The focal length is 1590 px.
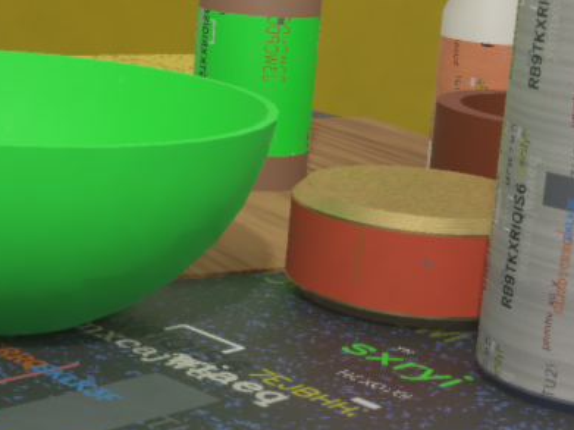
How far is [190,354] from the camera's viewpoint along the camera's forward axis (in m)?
0.452

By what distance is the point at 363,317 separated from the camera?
1.629ft

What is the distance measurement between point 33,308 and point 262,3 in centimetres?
25.3

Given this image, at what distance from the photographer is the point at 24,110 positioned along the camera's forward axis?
546mm

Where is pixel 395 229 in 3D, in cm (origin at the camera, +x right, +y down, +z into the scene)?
(3.3, 0.4, 48.4)

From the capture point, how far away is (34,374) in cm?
42.3

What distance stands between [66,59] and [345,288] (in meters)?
0.132

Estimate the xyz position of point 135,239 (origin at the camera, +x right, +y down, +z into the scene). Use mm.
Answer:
(-40, 7, 417)

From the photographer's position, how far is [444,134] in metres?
0.618

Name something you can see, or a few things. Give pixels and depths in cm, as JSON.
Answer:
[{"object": "bottle", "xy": [264, 22], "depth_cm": 64.7}, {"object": "can", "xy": [392, 244], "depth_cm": 48.5}]

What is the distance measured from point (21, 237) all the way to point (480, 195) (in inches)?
7.03

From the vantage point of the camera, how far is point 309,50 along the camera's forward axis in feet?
2.169

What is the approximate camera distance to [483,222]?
48.8 cm

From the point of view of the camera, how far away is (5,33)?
7.185ft
